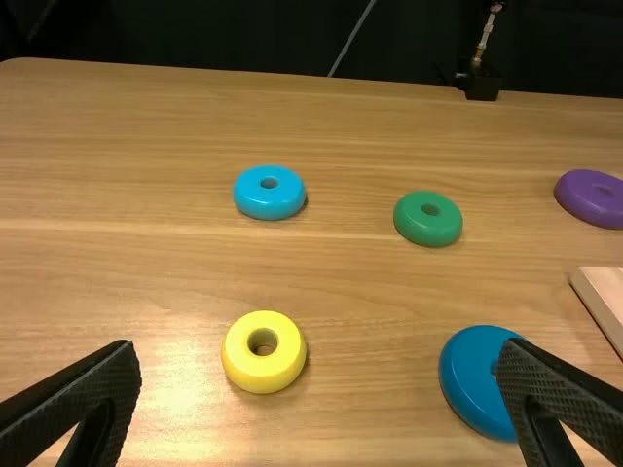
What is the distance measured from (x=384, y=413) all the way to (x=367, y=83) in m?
0.49

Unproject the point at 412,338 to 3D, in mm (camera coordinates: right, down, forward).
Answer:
(64, 70, 248)

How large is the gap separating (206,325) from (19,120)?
35.8cm

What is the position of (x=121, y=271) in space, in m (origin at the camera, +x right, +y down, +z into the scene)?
(-0.138, 0.029, 0.270)

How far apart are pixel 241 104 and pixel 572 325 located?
420 mm

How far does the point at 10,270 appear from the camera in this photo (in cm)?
26.2

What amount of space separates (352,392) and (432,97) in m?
0.47

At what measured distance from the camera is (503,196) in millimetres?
379

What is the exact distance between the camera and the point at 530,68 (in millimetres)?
691

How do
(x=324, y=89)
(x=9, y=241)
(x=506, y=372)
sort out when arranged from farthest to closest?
(x=324, y=89)
(x=9, y=241)
(x=506, y=372)

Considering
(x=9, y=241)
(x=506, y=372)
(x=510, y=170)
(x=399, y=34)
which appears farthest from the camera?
(x=399, y=34)

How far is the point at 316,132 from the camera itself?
1.462 feet

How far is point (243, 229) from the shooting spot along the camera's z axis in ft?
1.03

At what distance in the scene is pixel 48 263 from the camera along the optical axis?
27.0 centimetres

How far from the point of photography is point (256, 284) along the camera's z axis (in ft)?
0.89

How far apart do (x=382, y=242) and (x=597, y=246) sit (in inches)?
7.65

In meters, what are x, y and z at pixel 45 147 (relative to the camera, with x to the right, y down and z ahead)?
(-0.272, -0.085, 0.380)

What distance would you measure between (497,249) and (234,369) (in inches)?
9.29

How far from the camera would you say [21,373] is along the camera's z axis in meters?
0.21

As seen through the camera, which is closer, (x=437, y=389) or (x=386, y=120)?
(x=437, y=389)

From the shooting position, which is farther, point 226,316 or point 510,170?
point 510,170

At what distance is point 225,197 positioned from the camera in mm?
341

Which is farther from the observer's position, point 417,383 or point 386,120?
point 386,120
